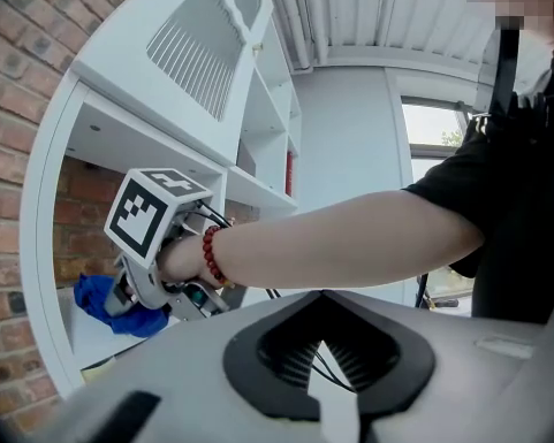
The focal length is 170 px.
> Is the spot at (x=187, y=272) set back farther from the camera than the spot at (x=233, y=197)? (yes/no)
no
> What's the distance to the spot at (x=197, y=191) from the camera position (centimetres)? Tell me briefly.
Roughly 17.7 cm from the viewpoint.
> What's the range from the camera to the spot at (x=312, y=162) (centimetres)? Tell me briefly.
Roughly 132.1 cm.
> How far does the camera sit from the spot at (x=270, y=131) (centimetres)? Tell me briefly.
Roughly 76.6 cm from the viewpoint.
> What's the distance from my viewpoint to the spot at (x=369, y=55) (centimetres)? Answer in a sentence.
I'd estimate 108.3 cm.
> How far is the spot at (x=187, y=272) to the spot at (x=369, y=55) (centimetres)? Answer in a sentence.
I get 207.3 cm.
> Length of the straight line joining the spot at (x=197, y=191) and the spot at (x=270, y=131) (centimetres)? Tell me briefly.
About 70.7 cm apart.
